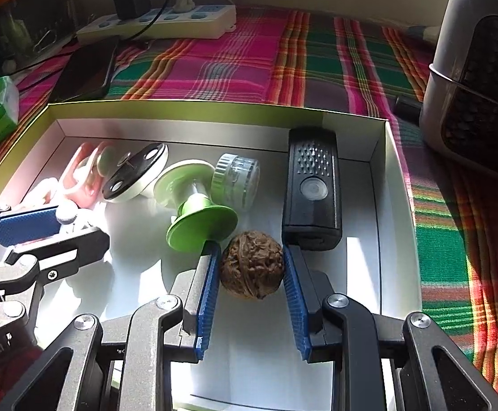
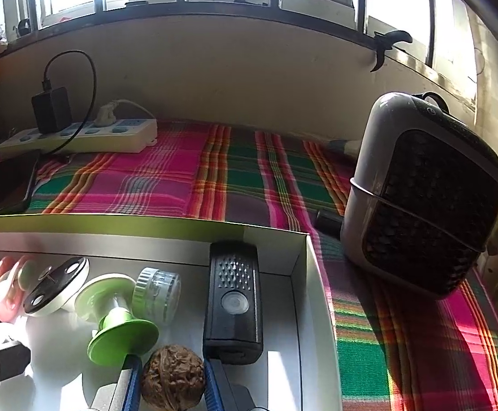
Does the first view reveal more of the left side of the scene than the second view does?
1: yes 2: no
1
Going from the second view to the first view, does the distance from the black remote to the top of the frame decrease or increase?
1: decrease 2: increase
1
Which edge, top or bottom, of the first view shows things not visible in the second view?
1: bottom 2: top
1
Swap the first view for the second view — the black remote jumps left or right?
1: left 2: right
1
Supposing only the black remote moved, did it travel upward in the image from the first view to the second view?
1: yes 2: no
2
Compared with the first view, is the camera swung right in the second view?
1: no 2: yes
2
